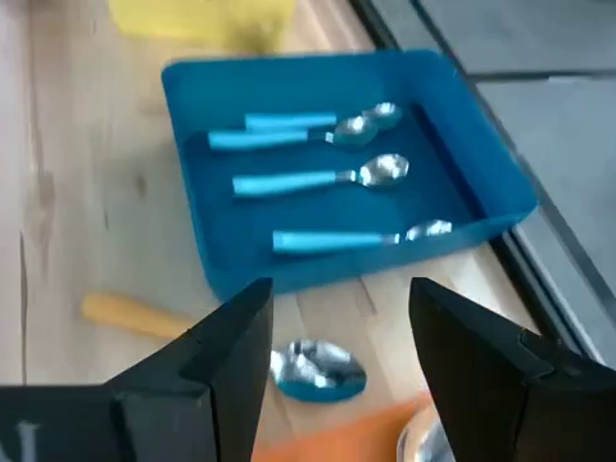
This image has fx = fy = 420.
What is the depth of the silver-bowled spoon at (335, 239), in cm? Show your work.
Real size ≈ 12.8 cm
Edge pixels: (272, 244), (451, 231)
Size in pixels = sqrt((451 - 272)^2 + (244 - 231)^2) = 179 px
Distance from the camera = focal length * real size / size in pixels = 420 * 12.8 / 179 = 30.0 cm
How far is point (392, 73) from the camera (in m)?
0.39
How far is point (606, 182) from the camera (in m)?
1.72
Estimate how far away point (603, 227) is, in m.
1.59
